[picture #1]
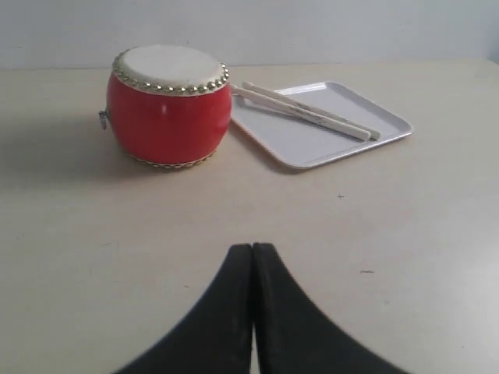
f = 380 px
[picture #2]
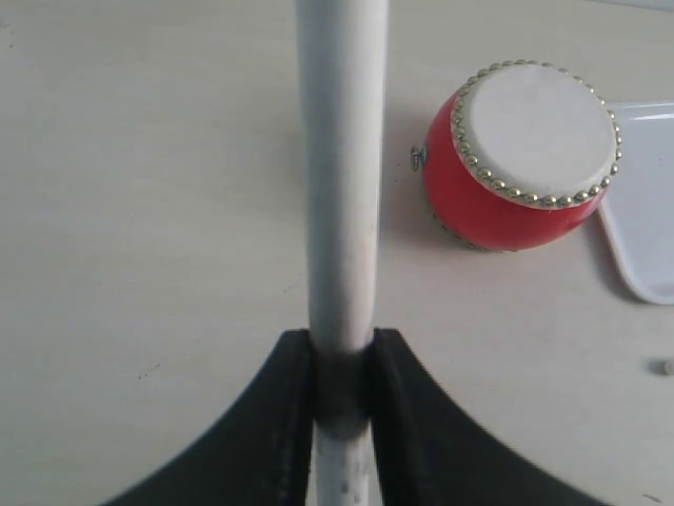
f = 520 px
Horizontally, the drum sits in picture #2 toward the right.
